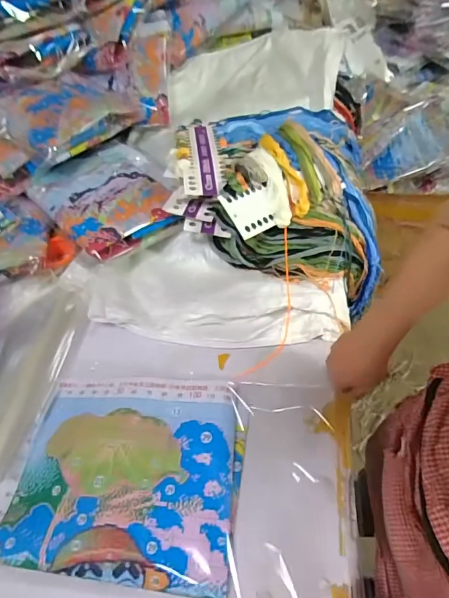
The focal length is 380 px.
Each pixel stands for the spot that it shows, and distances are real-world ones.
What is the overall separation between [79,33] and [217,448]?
89.7 centimetres

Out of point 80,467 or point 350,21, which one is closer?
point 80,467

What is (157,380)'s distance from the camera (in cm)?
55.7

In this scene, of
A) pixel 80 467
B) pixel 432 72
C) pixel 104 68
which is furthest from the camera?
pixel 432 72

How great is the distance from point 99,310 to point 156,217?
19.3 cm

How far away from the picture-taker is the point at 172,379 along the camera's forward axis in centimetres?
55.4

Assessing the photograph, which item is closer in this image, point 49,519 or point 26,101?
point 49,519

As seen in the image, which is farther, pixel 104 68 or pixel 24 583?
pixel 104 68

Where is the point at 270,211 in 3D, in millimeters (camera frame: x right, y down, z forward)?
(77, -147, 648)

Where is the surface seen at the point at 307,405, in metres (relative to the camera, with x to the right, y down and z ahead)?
(0.122, 0.159, 0.562)

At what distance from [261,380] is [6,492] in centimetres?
39.1

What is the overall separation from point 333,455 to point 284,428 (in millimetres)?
75

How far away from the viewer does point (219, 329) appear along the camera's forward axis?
63.9 cm

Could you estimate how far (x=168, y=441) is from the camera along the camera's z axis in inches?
19.53

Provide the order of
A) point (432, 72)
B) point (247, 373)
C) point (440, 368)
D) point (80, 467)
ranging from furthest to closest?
point (432, 72), point (247, 373), point (80, 467), point (440, 368)

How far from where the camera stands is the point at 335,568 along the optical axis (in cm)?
44.7

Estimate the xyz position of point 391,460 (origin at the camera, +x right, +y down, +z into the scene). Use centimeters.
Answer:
(19.7, 19.2, 45.0)

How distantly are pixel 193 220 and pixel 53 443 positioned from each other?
1.370 feet

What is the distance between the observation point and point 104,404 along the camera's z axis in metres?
0.55

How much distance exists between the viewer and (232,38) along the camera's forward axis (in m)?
1.08

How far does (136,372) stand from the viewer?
0.60 metres

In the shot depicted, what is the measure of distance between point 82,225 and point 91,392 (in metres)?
0.29

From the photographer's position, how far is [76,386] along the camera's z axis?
59.0cm
